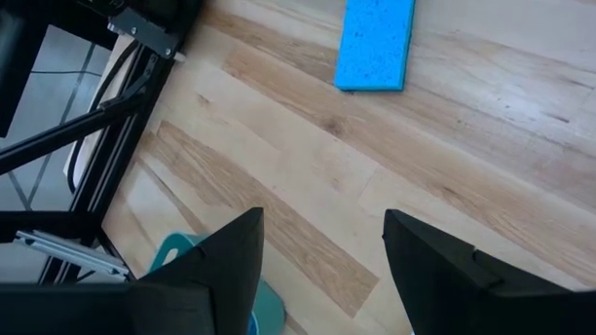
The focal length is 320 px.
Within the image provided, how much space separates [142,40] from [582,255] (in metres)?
0.559

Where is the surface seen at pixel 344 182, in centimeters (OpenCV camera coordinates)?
(4.5, 1.5, 31.1)

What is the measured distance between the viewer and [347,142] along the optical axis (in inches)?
12.38

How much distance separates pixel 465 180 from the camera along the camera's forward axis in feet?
0.845

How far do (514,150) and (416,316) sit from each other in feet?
0.709

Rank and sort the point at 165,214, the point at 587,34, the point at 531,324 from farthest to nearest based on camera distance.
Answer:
the point at 165,214
the point at 587,34
the point at 531,324

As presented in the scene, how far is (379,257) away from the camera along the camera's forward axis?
285 millimetres

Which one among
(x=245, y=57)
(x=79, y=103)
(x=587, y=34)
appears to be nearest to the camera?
(x=587, y=34)

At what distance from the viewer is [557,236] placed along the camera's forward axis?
0.224 meters

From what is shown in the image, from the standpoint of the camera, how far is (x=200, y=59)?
0.443 meters

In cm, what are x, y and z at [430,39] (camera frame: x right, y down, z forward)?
(12.0, -11.6, 28.5)

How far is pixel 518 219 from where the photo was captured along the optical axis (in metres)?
0.236

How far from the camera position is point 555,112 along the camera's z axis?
0.764 feet

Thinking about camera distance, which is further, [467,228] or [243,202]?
[243,202]

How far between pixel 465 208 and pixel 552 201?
56mm

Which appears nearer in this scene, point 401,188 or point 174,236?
point 401,188

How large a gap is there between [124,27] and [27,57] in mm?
403

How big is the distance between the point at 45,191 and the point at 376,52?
3134mm

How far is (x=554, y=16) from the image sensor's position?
0.240 m

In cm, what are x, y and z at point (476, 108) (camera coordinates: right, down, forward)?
(14.7, -4.8, 26.0)

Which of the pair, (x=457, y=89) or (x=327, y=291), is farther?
(x=327, y=291)

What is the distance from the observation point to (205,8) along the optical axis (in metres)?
0.451

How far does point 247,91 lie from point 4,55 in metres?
0.673
